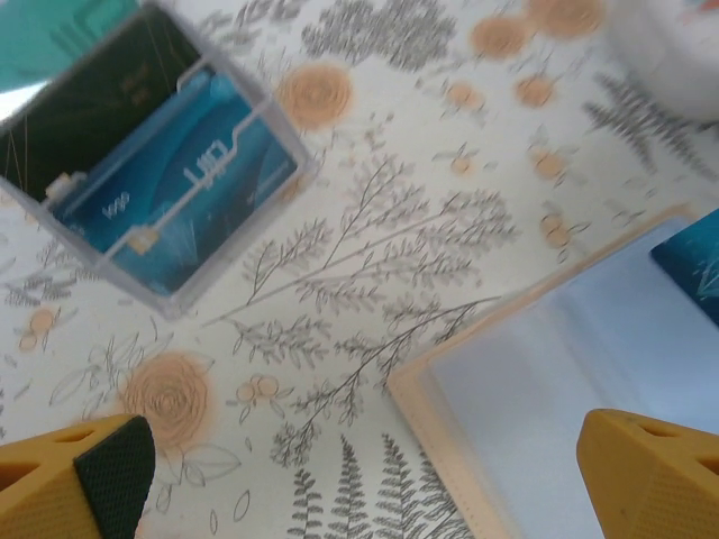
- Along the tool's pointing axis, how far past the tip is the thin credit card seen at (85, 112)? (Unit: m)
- About 0.121 m
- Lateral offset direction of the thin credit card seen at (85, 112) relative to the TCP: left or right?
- Left
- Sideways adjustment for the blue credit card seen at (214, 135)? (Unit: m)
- Left by 0.065 m
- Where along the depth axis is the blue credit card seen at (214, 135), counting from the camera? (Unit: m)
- About 0.192 m
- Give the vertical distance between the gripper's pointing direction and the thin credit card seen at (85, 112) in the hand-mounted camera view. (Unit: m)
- Up by 0.053 m
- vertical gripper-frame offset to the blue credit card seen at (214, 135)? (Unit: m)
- Up by 0.042 m
